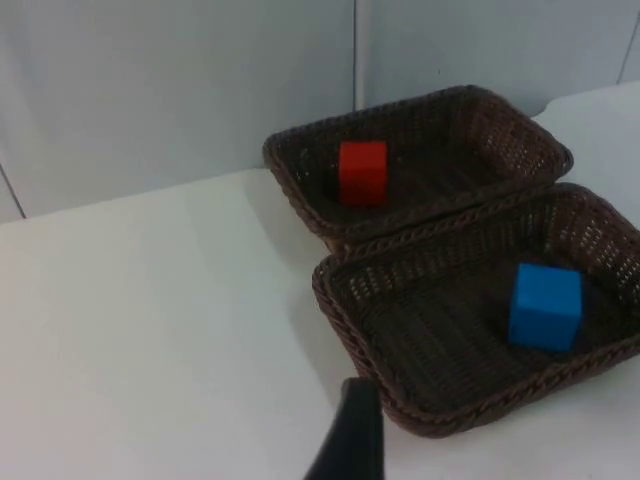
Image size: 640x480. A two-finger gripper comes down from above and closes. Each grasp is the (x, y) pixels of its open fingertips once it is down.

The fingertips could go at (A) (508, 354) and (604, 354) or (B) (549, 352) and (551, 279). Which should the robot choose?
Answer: B

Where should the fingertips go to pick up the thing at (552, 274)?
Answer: [[497, 304], [585, 320]]

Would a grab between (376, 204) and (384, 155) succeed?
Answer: Yes

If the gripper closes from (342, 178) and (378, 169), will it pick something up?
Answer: No

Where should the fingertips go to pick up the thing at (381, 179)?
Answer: [[330, 177], [394, 179]]

